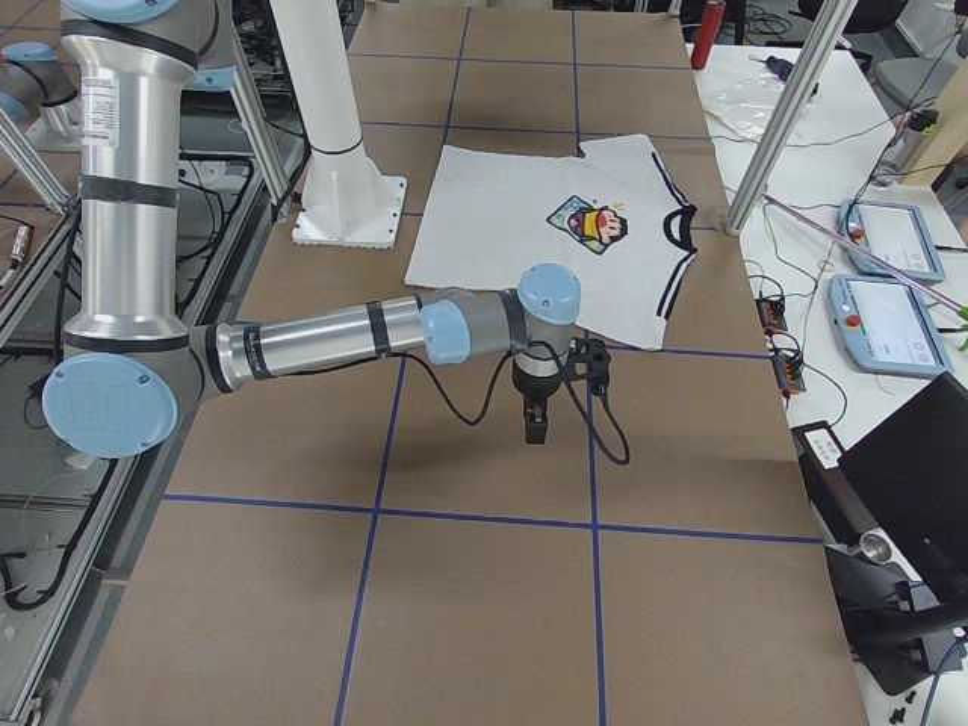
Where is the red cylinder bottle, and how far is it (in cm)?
(710, 24), 198.2 cm
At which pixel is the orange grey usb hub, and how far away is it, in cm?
(772, 313), 137.9 cm
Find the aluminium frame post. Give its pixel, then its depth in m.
(793, 108), 1.140 m
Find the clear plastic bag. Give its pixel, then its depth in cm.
(747, 105), 197.1 cm
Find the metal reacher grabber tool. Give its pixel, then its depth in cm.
(832, 233), 156.2 cm
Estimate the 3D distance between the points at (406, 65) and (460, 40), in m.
0.269
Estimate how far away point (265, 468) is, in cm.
106.9
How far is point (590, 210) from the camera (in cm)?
149.7
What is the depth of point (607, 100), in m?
1.794
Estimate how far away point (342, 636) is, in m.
0.906
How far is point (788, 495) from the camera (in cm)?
104.0
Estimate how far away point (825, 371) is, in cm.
132.6
